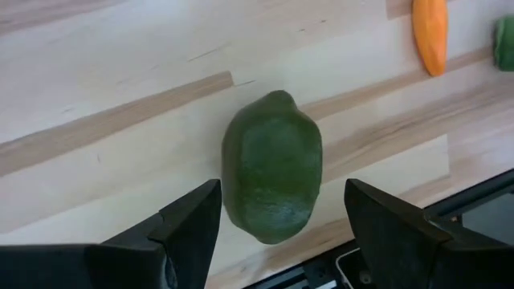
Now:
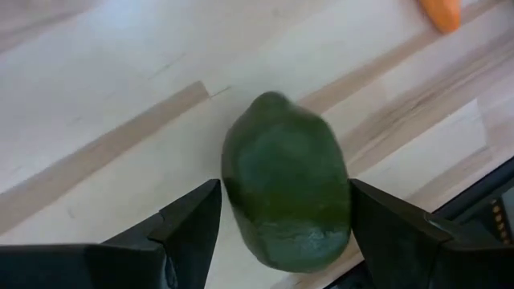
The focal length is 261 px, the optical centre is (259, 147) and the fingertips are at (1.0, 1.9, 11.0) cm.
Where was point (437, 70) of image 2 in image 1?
[420, 104]
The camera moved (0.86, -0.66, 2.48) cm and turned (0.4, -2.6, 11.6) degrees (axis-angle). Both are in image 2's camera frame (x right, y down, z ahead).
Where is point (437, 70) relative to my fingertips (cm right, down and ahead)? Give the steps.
Same point in image 1: (420, 104)
Lens distortion: small
With the camera's turn undone = (420, 104) rotated by (-0.4, 2.6, -11.6) degrees = (424, 71)
Parallax in x = 424 - 437 = -13 px
Pixels from centre = 424 - 259 = 165 px
Depth = (focal length * move right - pixels from centre * move ahead) / parallax = (261 * 0.86 - 165 * 2.48) / (-13) = (224.46 - 409.2) / (-13) = -184.74 / (-13) = 14.2 cm
Right of the camera ≈ 9.8 cm
Down from the camera ≈ -4.3 cm
Offset = (right, down, depth) - fingertips = (9.8, -4.3, 14.2) - (1.0, 1.9, 11.0) = (8.8, -6.2, 3.2) cm
Would closing now pinch that exact spot? no
